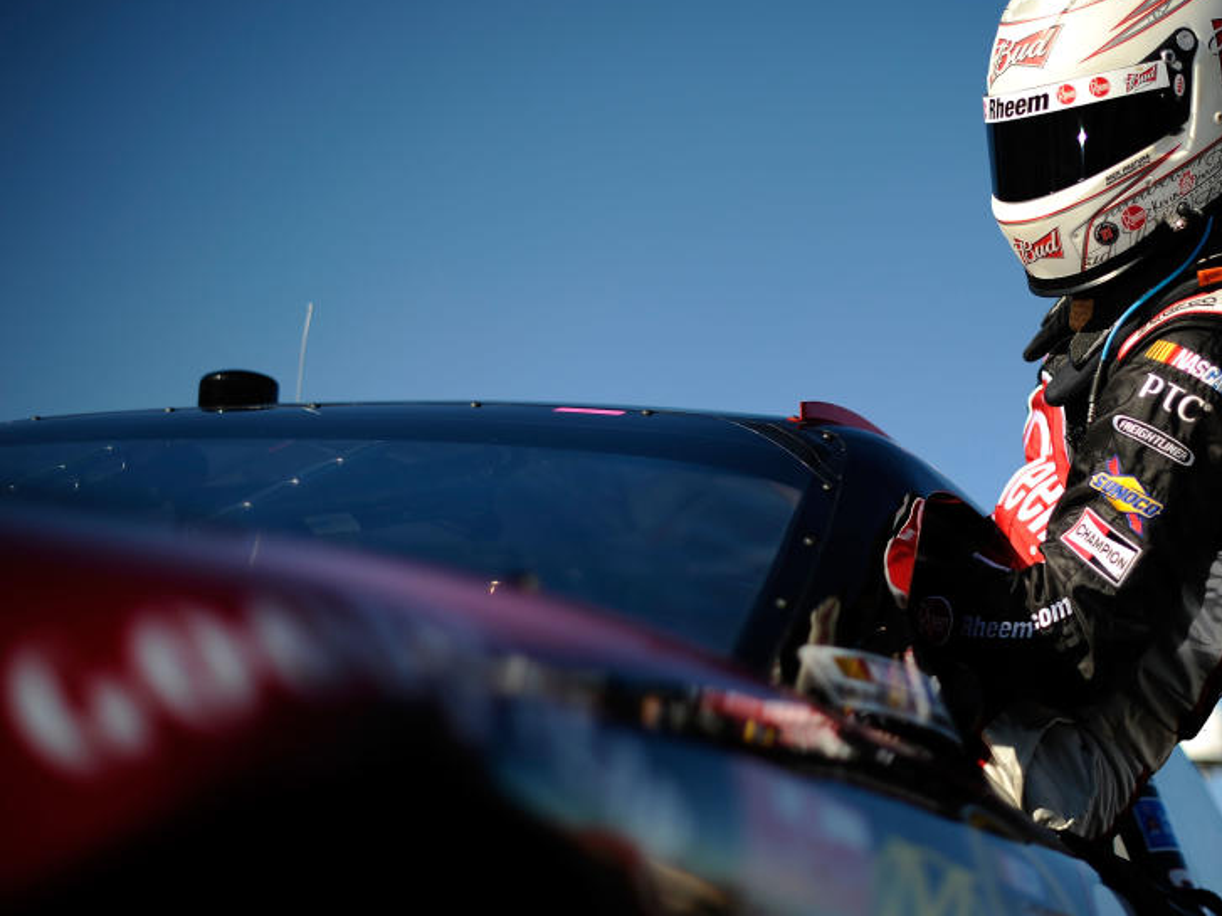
the race car driver located at (1130, 379) → the white helmet located at (1116, 101) length: 0.4 m.
foreground pick, the black racing suit located at (1132, 545) vs the white helmet located at (1116, 101): The black racing suit.
